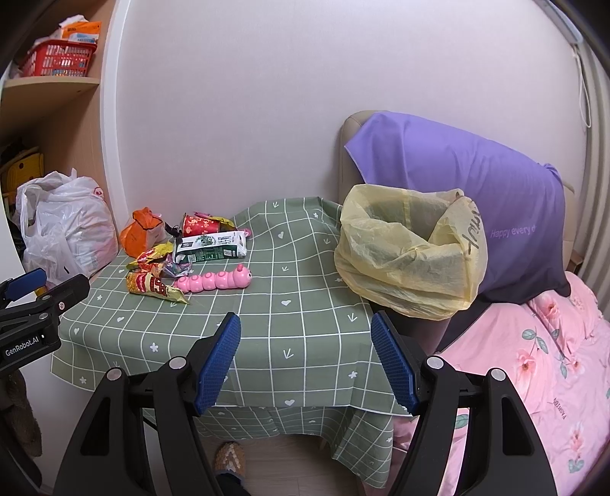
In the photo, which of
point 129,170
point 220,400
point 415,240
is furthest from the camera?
point 129,170

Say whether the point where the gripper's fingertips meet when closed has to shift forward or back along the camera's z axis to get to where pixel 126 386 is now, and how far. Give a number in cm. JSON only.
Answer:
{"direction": "back", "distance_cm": 7.5}

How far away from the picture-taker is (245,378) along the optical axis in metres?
0.289

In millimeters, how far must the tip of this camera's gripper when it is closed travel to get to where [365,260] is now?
184

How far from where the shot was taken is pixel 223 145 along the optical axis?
1.655 feet

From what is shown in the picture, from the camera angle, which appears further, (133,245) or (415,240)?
(133,245)

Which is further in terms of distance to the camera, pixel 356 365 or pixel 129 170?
pixel 129 170

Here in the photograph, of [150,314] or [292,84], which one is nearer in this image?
[150,314]

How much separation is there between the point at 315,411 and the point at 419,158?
58.9 centimetres

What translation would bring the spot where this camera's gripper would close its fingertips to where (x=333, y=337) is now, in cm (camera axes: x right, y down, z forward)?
(3.5, 7.0, 16.9)

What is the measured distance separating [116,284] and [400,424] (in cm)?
63.0

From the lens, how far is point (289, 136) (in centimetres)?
51.4

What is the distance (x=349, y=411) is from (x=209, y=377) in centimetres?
40.2

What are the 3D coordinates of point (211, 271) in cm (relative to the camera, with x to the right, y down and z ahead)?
(-18.4, 2.8, 43.1)

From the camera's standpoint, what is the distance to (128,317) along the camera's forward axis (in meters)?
0.301

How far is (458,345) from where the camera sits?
1.366 feet

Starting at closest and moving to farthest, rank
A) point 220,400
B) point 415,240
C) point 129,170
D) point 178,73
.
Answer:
point 415,240, point 220,400, point 178,73, point 129,170

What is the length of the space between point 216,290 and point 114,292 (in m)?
0.231

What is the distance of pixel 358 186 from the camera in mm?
389

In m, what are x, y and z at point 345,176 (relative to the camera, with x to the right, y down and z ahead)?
(0.096, -0.190, 0.528)

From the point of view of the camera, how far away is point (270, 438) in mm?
747

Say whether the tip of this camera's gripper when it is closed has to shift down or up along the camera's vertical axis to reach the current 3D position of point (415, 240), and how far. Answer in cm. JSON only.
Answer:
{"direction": "up", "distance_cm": 5.7}

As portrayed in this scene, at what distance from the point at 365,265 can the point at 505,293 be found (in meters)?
0.673

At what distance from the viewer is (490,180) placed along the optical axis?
0.463 metres

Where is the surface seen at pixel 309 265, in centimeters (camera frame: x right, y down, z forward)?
(0.8, 1.7, 44.9)

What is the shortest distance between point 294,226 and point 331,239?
3.38 inches

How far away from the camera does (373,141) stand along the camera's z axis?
0.467 meters
